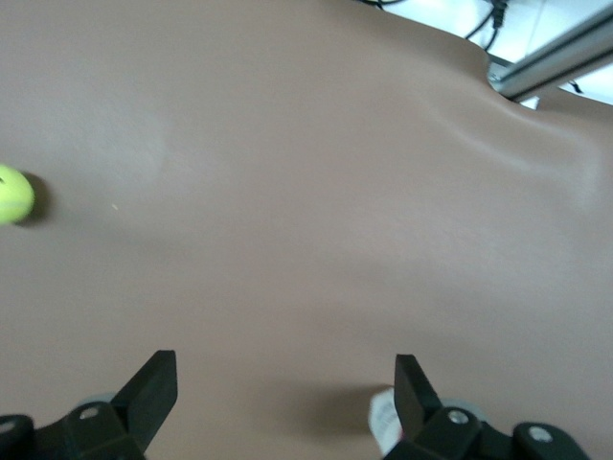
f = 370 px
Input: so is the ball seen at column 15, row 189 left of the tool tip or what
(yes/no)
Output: Yes
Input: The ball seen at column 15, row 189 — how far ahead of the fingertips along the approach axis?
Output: Roughly 26.2 cm.
